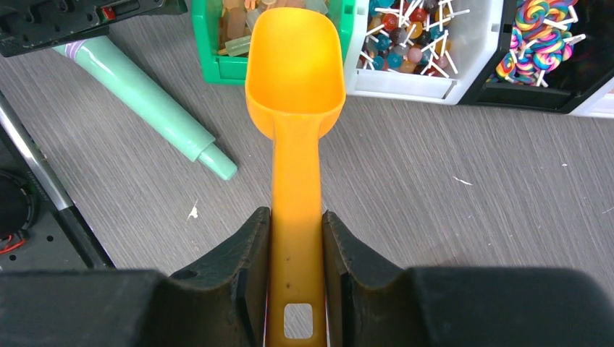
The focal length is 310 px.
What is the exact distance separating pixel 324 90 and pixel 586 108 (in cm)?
28.9

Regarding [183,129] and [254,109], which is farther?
[183,129]

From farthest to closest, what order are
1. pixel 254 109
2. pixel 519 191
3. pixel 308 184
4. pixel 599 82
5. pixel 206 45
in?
pixel 519 191, pixel 599 82, pixel 206 45, pixel 254 109, pixel 308 184

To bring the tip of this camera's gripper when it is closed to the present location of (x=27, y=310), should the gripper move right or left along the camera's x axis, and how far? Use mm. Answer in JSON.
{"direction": "left", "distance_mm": 24}

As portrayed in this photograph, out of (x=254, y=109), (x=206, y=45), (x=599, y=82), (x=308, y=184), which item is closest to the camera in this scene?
(x=308, y=184)

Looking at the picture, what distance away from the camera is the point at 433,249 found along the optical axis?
1.162 feet

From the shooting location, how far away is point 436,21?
0.973 feet

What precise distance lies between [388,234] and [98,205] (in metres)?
0.31

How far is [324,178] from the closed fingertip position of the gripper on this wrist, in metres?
0.19

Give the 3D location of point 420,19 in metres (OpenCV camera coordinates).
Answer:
(0.110, -0.148, 0.291)

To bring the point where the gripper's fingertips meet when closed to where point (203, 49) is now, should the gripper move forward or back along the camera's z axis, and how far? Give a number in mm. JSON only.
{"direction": "forward", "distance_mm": 102}

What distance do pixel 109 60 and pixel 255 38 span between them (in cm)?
15.0

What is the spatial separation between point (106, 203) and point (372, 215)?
27.8 centimetres

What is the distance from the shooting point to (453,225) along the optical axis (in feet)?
1.16

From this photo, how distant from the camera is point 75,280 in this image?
0.03 metres

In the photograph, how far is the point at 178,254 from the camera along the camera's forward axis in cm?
32.9

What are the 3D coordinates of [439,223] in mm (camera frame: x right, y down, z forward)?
(154, 51, 351)

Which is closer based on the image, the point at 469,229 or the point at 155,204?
the point at 155,204

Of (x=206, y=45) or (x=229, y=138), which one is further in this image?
(x=229, y=138)

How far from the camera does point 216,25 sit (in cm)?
26.8

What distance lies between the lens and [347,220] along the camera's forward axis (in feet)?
1.12

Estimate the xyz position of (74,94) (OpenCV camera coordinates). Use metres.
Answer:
(-0.222, -0.081, 0.300)

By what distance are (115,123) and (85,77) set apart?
0.165ft

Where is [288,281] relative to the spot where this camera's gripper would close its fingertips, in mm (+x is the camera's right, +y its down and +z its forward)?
(-2, 20, -35)

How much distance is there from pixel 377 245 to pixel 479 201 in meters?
0.13

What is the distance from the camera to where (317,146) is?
6.00 inches

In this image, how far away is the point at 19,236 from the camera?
29.9 cm
